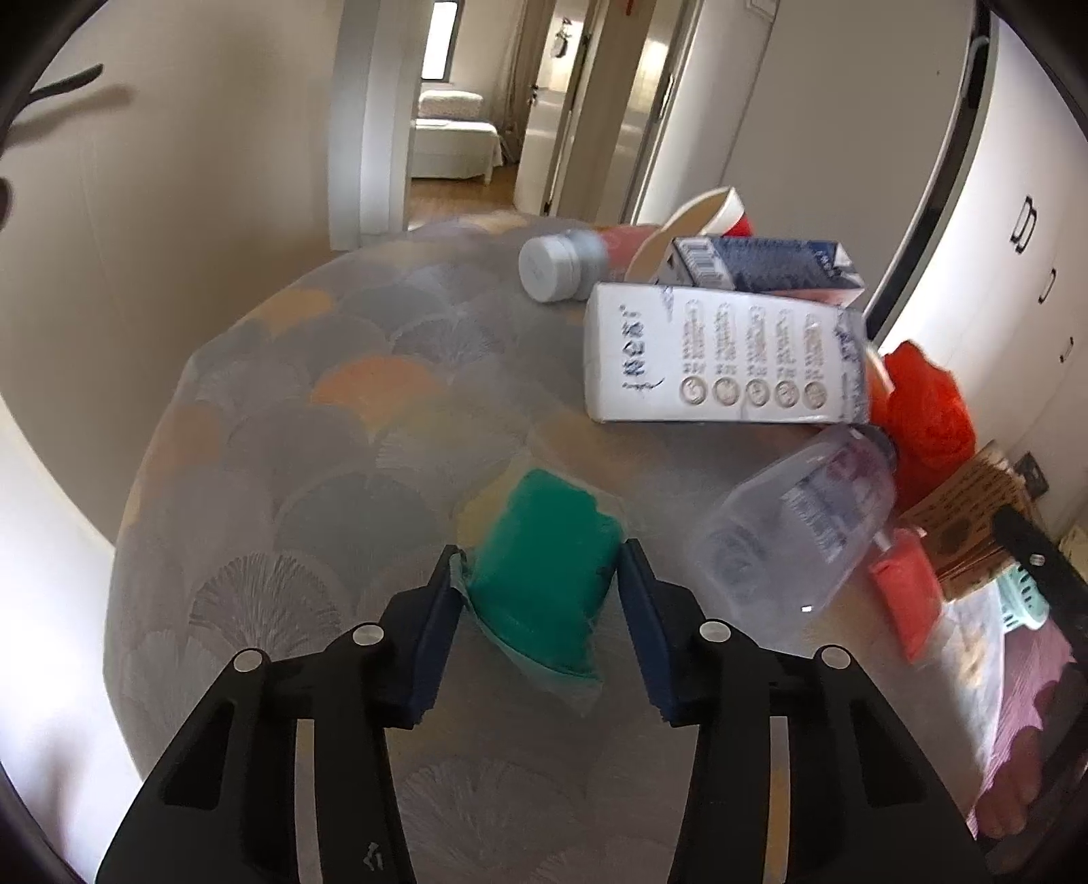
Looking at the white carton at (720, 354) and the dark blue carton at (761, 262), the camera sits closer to the white carton.
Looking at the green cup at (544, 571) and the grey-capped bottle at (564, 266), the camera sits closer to the green cup.
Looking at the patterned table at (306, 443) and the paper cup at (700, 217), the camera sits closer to the patterned table.
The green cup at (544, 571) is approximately 38 millimetres in width.
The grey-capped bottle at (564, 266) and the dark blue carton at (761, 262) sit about 112 millimetres from each other.
